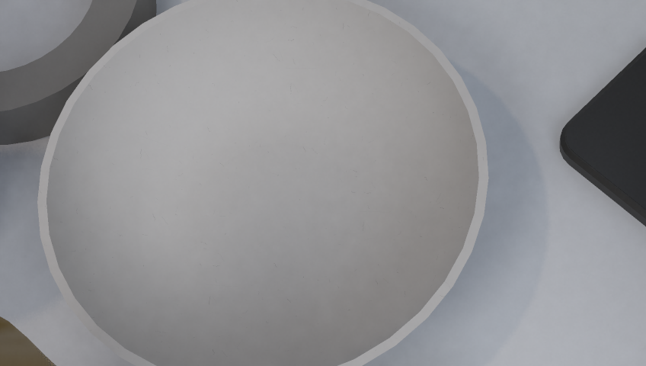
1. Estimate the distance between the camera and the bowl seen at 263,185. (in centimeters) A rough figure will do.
44 cm
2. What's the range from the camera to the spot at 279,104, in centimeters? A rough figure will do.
45 cm
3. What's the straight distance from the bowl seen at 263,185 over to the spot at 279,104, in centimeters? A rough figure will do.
3 cm
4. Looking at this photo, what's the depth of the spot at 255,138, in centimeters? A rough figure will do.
45 cm
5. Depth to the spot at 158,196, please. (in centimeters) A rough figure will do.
44 cm
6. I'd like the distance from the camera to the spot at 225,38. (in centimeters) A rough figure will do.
44 cm
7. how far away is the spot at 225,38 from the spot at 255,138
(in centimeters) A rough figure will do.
4 cm
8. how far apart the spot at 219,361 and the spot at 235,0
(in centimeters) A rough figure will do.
13 cm
